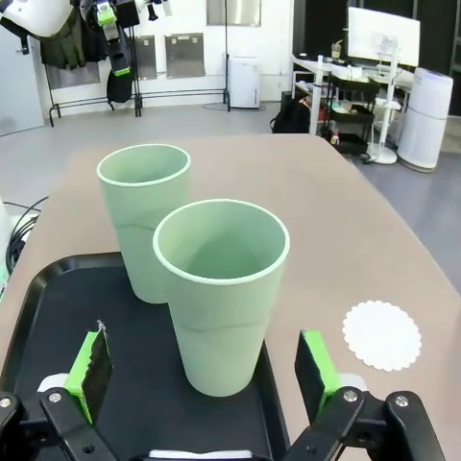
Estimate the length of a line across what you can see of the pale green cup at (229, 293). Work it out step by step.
Real span ≈ 7.4 cm
Edge pixels: (170, 309), (280, 281)
Span in pixels = √((280 − 170)² + (309 − 281)²) = 114 px
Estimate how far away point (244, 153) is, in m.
0.700
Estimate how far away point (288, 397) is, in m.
0.292
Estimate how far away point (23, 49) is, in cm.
299.3
